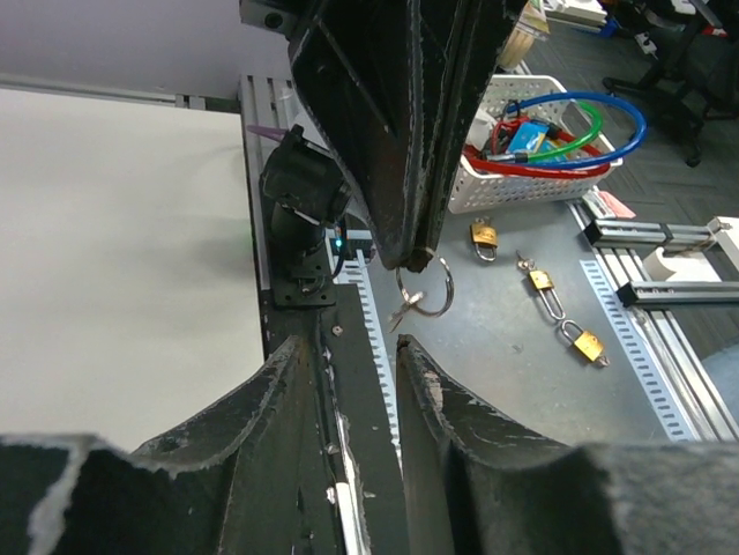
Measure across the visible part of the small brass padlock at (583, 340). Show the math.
True size: about 7.6 cm
Opposite edges: (562, 321), (609, 363)
Size in pixels = sqrt((609 - 562)^2 + (363 - 321)^2) = 63 px
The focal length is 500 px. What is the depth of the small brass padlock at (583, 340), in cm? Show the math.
Depth = focal length * true size / size in pixels = 500 * 7.6 / 63 = 60.3 cm
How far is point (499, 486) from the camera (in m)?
0.04
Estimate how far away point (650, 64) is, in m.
3.35
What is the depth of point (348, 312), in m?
0.56
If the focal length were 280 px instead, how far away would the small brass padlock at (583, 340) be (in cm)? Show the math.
Depth = focal length * true size / size in pixels = 280 * 7.6 / 63 = 33.8 cm
